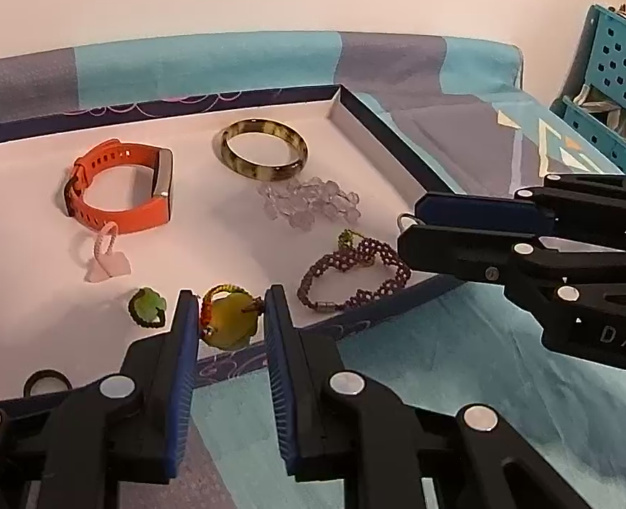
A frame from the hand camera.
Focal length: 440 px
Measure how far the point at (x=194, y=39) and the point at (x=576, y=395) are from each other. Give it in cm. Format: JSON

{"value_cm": 38.3}

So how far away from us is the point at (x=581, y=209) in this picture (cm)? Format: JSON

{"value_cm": 16.4}

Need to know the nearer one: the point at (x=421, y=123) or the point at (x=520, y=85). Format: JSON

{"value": "point at (x=421, y=123)"}

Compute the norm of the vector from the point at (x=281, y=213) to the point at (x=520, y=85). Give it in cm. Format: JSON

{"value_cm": 55.0}

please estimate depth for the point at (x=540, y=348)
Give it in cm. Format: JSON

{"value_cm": 24.5}

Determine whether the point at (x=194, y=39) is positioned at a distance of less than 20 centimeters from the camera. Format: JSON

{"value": false}

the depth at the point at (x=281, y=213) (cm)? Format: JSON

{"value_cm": 26.4}

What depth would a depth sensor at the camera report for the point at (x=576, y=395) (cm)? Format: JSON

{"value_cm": 22.6}

